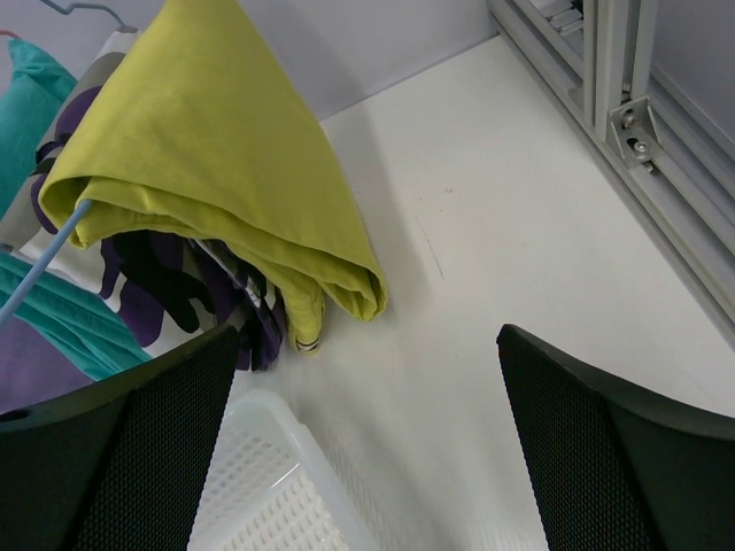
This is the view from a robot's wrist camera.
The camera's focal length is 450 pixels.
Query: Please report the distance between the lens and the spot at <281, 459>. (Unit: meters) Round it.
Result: 0.41 meters from the camera.
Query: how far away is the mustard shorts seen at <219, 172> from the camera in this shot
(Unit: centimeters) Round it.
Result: Around 26 centimeters.
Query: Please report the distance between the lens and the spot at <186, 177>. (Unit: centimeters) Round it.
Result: Estimated at 24 centimeters.
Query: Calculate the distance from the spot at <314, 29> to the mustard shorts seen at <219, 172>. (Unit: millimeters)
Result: That's roughly 423 millimeters.
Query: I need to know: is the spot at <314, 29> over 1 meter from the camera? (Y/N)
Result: N.
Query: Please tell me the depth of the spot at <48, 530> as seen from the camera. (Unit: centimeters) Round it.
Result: The camera is 7 centimeters from the spot at <48, 530>.
